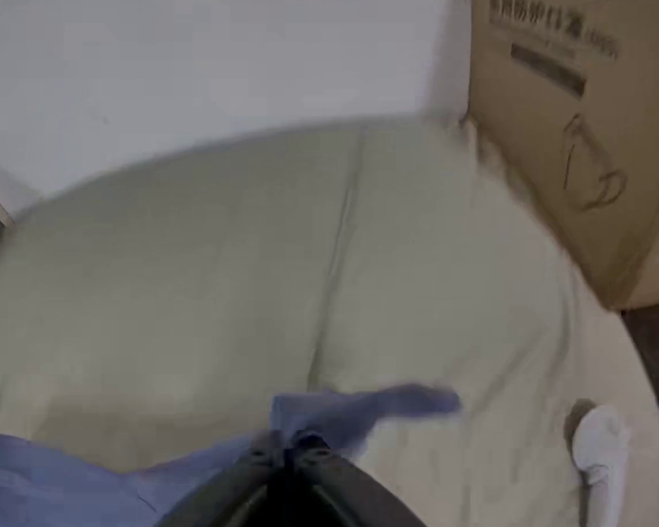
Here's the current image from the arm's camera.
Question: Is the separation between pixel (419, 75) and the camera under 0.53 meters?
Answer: No.

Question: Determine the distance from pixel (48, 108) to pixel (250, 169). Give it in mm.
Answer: 645 millimeters.

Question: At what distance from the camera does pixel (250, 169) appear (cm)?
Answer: 63.5 centimeters.

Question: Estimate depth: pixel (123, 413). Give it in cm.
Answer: 30.1 centimeters.

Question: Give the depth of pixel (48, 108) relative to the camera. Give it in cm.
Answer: 61.0 centimeters.

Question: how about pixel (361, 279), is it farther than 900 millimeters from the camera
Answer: No.

